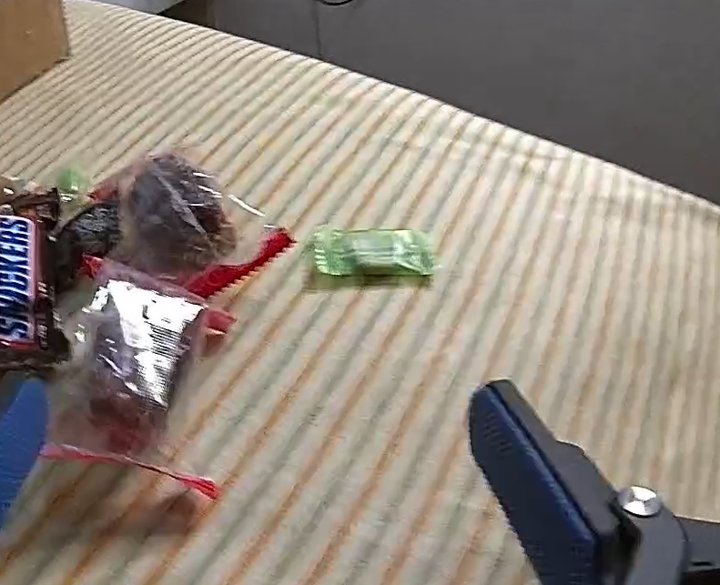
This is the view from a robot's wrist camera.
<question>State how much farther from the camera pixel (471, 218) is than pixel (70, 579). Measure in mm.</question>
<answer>Pixel (471, 218) is farther by 113 millimeters.</answer>
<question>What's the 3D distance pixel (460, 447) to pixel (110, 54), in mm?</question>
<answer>That's roughly 301 millimeters.</answer>
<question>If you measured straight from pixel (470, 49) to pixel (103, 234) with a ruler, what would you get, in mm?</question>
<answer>They're about 531 millimeters apart.</answer>
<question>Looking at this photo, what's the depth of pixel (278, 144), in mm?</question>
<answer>Maybe 262 millimeters.</answer>
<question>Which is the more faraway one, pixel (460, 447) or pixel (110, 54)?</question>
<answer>Looks like pixel (110, 54).</answer>
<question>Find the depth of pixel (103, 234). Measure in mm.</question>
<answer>It's about 188 millimeters away.</answer>
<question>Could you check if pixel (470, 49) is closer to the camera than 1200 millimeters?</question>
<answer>Yep</answer>
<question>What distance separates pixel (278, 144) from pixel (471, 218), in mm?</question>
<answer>Best guess: 98 millimeters.</answer>
